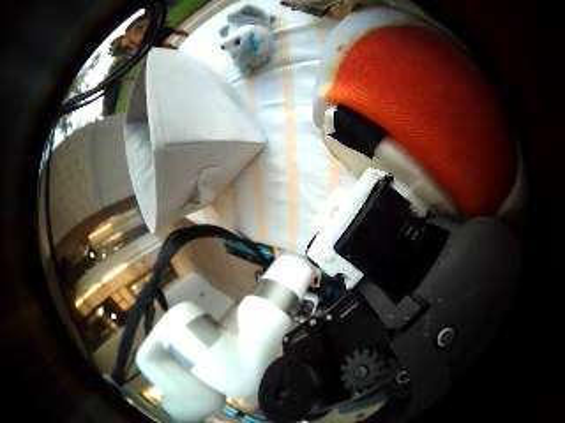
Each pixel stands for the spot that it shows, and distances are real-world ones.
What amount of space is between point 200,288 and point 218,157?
419.8 centimetres

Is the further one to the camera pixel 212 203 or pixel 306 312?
pixel 306 312

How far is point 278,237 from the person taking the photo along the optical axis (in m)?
0.259

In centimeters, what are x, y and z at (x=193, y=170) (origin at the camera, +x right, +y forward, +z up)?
(-9.6, 12.7, 4.1)

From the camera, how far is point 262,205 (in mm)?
248

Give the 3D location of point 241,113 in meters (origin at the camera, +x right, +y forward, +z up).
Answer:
(-0.059, 0.165, 0.137)

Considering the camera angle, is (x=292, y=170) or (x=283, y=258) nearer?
(x=292, y=170)

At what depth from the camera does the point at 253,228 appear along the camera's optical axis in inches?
11.07

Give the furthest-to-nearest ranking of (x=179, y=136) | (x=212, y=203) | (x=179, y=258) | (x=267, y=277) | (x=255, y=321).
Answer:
1. (x=179, y=258)
2. (x=212, y=203)
3. (x=267, y=277)
4. (x=255, y=321)
5. (x=179, y=136)

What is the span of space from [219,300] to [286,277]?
11.901 feet

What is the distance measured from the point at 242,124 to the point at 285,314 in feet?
0.943

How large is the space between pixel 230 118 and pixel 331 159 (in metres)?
0.141

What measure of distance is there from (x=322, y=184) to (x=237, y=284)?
2651 mm

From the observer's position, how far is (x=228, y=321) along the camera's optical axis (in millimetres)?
2245

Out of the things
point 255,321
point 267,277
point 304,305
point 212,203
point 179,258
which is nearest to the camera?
point 255,321

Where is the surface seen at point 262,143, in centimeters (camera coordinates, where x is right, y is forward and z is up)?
(-2.9, 18.5, 9.4)

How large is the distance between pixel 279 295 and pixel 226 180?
21.7 cm

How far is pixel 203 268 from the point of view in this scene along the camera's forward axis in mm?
2780

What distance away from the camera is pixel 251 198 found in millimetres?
253

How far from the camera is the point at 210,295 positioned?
110.43 inches

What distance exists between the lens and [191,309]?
0.142 metres

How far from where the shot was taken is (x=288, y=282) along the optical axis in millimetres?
221
